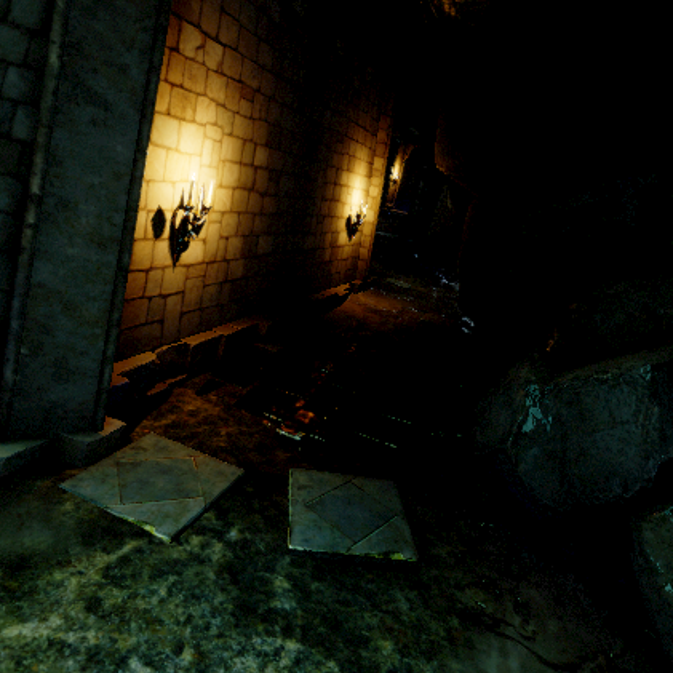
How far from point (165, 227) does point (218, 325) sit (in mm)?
1983

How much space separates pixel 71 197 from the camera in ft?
14.1

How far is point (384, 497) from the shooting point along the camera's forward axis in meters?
5.28

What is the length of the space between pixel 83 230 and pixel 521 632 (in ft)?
16.0

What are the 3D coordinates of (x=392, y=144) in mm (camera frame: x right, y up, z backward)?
(3724, 12800, -32217)

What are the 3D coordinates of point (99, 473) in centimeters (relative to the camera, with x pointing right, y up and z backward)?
(-200, -112, -477)

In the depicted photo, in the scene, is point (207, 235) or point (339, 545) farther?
point (207, 235)

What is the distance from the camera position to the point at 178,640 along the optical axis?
3.51 metres

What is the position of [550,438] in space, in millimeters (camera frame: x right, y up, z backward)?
(2152, -988, -5127)

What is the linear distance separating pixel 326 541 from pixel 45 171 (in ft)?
12.4

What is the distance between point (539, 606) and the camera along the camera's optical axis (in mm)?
4657

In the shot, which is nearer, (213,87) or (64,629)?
(64,629)

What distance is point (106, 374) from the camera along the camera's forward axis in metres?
4.84

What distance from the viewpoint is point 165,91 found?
5.21m

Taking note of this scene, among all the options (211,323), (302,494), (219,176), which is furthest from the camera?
(211,323)

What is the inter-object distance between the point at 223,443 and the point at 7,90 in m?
3.92

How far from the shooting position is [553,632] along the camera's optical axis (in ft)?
14.5

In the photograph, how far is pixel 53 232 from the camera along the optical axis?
4.34 metres

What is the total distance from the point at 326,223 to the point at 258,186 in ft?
10.1

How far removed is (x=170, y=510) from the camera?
4517mm

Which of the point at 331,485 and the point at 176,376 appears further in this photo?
the point at 176,376

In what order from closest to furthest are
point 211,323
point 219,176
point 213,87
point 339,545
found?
point 339,545, point 213,87, point 219,176, point 211,323

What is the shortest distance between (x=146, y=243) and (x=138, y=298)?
0.61 meters
